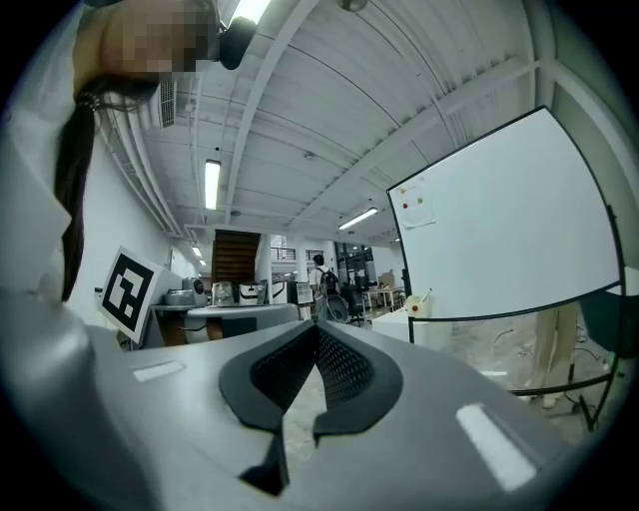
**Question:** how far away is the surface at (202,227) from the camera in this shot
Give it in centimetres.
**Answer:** 277.5

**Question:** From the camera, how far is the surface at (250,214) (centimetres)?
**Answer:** 309.9

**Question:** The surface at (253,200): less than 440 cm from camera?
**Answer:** yes

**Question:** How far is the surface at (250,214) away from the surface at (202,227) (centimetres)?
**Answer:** 111.5

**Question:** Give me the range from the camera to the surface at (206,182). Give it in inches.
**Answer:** 59.7

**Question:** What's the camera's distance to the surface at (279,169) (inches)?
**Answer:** 80.8

